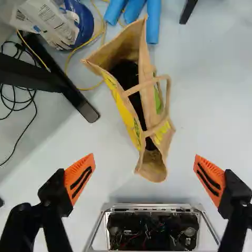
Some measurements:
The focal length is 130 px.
i need the depth for the handle at (168, 97) Approximately 51 centimeters
Camera distance of the surface at (163, 152)? Approximately 41 centimeters
Compute the norm of the vector from the handle at (168, 97) to the surface at (59, 35). Approximately 53 centimeters
Find the distance between the surface at (59, 35) and the camera. Approximately 58 centimeters
Guess how far the surface at (155, 10) is from the lens. Approximately 49 centimeters
